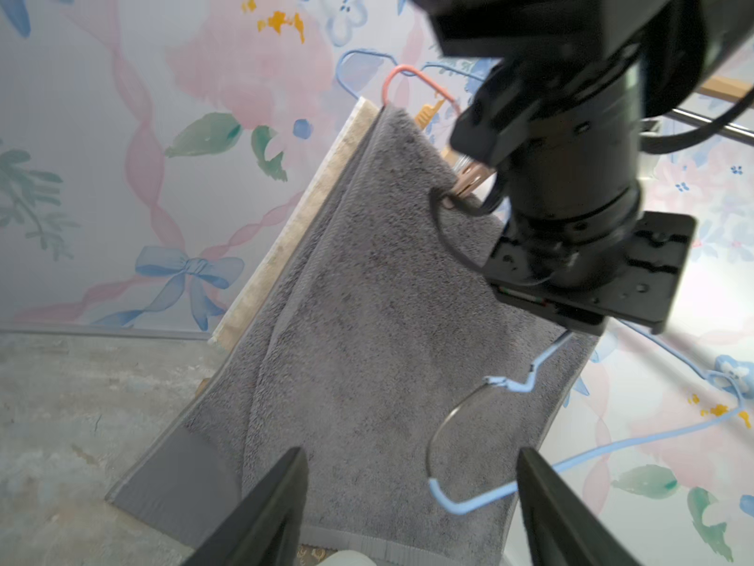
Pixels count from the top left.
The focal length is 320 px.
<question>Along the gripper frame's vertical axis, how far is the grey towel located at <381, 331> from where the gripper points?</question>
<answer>It's 0.085 metres down in the gripper's frame.</answer>
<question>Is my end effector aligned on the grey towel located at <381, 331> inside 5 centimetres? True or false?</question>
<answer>False</answer>
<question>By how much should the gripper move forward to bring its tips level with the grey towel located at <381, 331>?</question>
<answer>0.189 metres or so.</answer>
